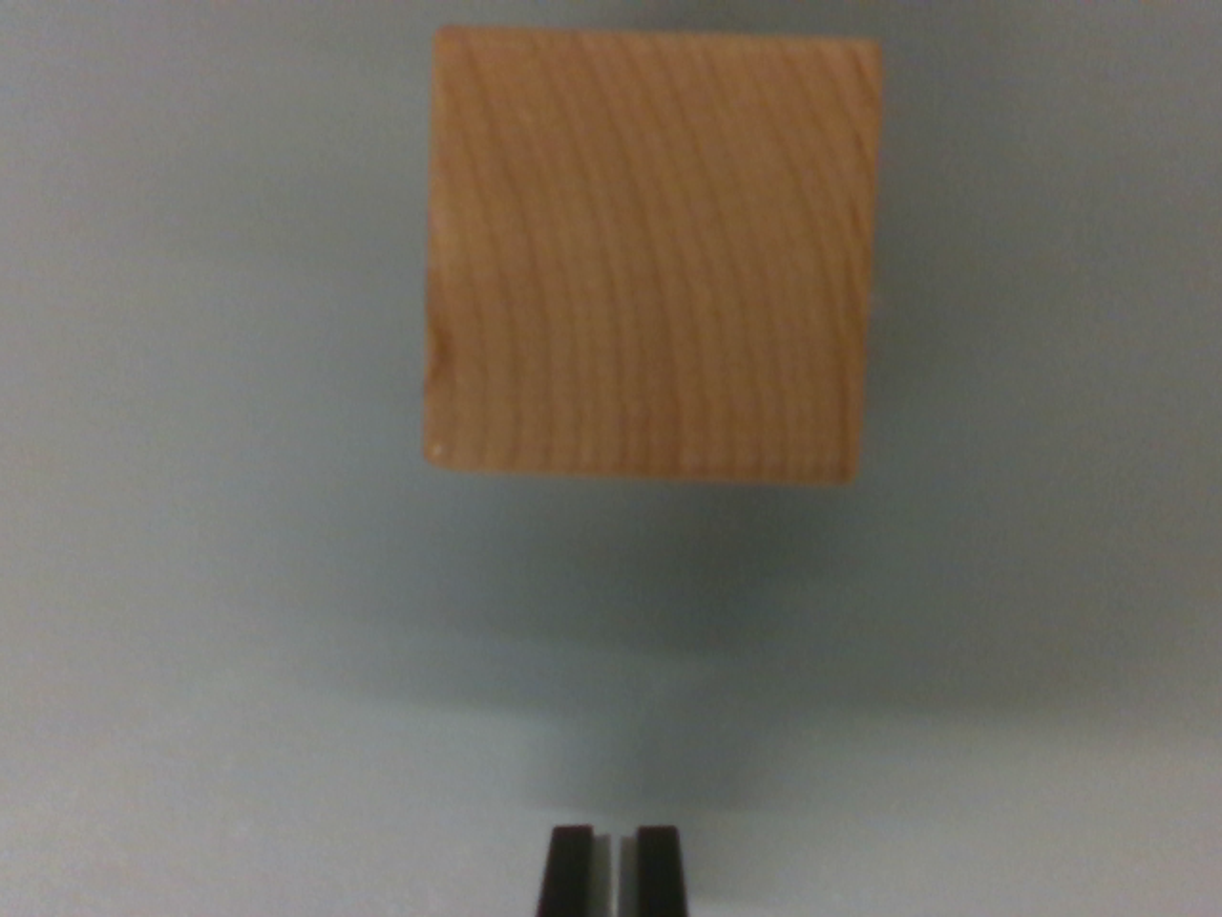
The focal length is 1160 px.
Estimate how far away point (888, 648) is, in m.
0.160
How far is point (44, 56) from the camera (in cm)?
15.4
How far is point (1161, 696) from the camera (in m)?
0.160
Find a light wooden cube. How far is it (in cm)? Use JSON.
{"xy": [652, 253], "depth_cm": 11.5}
